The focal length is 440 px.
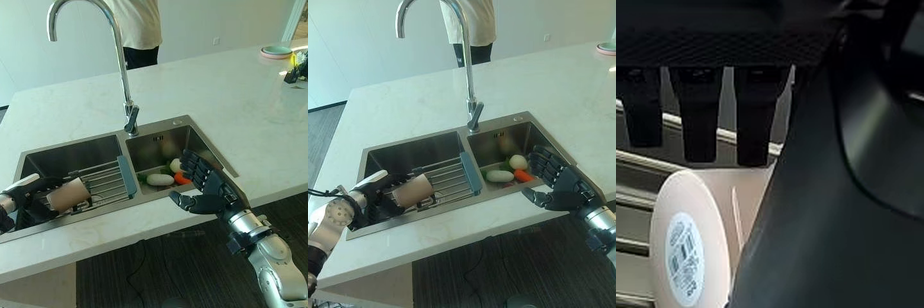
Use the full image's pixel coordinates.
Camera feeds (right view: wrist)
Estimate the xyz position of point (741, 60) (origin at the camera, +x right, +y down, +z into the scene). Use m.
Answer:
(-0.005, -0.018, 0.084)

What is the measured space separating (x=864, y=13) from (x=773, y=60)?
25 mm

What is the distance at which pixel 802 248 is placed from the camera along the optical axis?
6.7 centimetres

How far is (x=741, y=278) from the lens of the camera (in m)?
0.082

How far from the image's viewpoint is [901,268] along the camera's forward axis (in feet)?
0.206

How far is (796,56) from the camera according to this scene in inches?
3.17

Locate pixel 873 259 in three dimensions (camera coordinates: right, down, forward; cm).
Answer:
(1.4, 1.5, 6.3)

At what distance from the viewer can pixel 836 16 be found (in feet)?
0.204

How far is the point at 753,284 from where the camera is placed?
0.077m

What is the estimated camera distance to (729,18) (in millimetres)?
61

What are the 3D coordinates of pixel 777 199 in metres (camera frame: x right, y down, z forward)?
(0.001, 0.007, 0.071)

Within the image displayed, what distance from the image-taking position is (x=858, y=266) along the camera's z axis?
2.52 inches

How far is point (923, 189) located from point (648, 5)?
0.042m

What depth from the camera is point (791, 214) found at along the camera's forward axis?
6.8 centimetres
